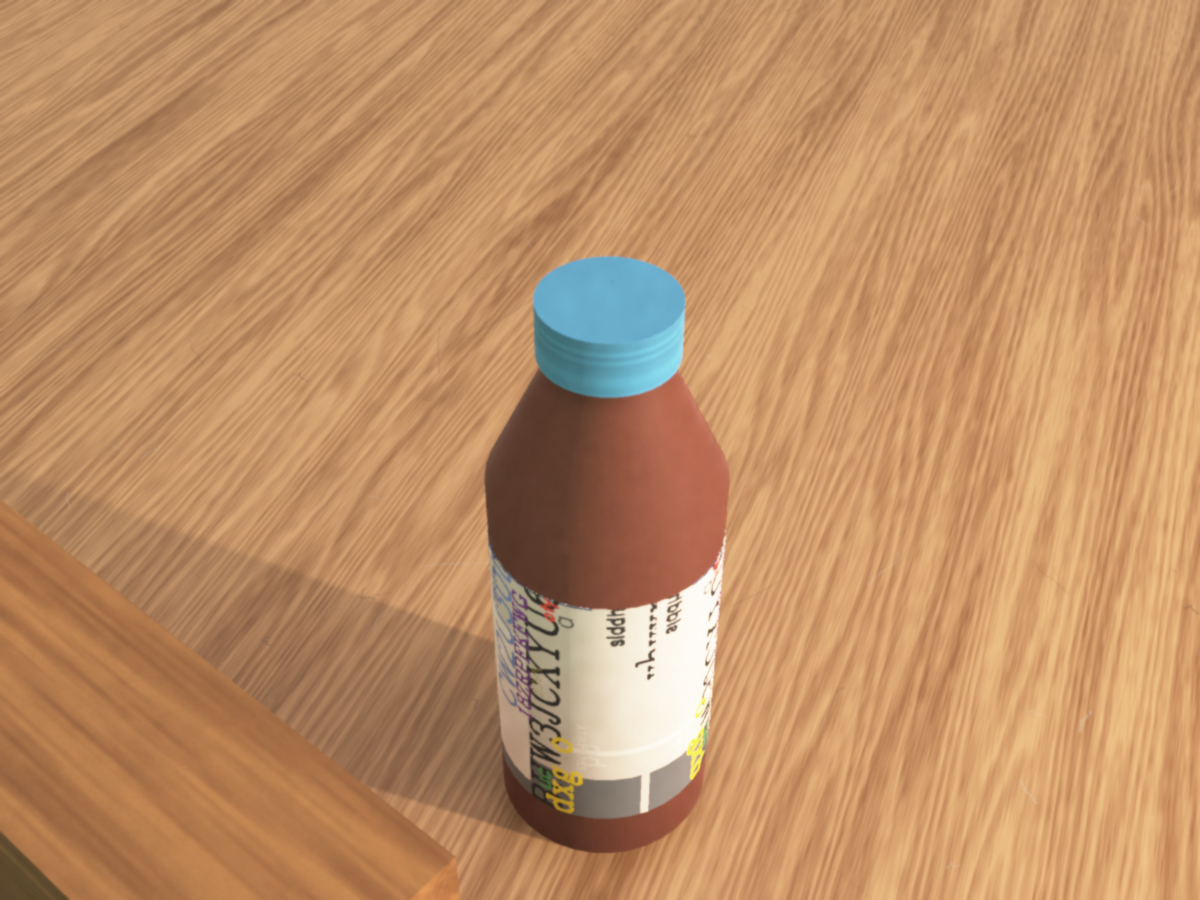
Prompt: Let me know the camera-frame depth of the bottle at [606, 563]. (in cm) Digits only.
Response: 29.0

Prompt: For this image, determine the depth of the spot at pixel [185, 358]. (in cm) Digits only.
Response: 51.2

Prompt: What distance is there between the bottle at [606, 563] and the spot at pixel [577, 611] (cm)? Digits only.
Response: 1.6

